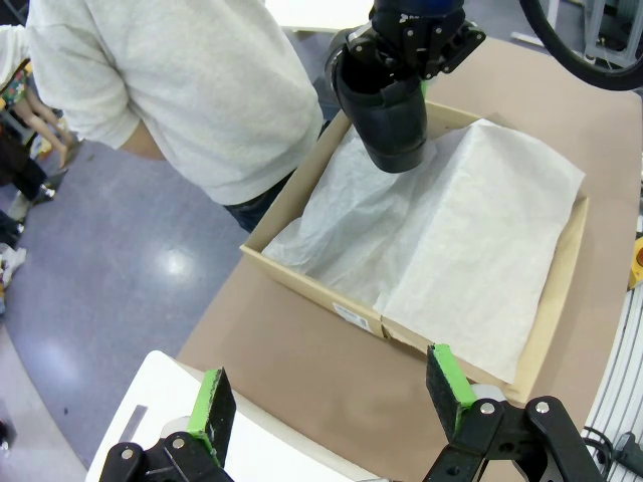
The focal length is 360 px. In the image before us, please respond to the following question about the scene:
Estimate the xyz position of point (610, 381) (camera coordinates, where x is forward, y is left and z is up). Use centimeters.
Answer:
(47.4, -51.4, -24.0)

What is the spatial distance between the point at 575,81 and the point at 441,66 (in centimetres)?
58.8

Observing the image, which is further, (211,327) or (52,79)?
(211,327)

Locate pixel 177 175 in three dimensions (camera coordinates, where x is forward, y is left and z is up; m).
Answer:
(2.195, 0.933, 0.462)

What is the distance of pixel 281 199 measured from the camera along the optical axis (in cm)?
51.6

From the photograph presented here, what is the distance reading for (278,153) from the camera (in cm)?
68.2

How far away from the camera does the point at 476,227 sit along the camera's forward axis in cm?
43.8

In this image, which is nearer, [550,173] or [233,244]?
[550,173]

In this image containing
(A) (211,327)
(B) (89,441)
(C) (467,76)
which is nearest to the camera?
(A) (211,327)

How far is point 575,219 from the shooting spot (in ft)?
1.548

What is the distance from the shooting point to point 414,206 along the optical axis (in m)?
0.483

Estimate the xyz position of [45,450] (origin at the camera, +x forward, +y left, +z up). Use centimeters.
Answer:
(156.3, 175.7, -129.2)

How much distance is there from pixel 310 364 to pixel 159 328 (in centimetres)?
151.1

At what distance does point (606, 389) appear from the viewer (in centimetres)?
47.1

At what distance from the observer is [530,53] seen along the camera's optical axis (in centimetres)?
67.5

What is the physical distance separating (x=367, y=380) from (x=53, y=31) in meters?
0.645

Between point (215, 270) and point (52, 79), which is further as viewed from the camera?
point (215, 270)

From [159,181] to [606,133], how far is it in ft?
7.710

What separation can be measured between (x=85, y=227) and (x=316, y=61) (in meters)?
1.999

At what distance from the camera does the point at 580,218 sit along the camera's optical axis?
0.459 metres

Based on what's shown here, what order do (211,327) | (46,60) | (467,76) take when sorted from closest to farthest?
(46,60), (211,327), (467,76)

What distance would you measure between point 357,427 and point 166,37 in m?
0.605

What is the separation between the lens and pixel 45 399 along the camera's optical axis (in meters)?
1.729
